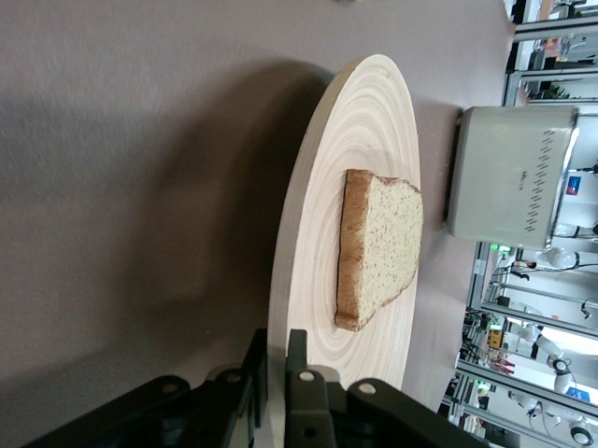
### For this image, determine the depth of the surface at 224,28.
around 166 mm

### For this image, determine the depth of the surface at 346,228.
around 232 mm

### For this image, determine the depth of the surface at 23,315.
around 115 mm

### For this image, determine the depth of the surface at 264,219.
around 212 mm

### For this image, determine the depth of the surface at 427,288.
around 645 mm

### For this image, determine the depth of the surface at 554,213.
around 599 mm

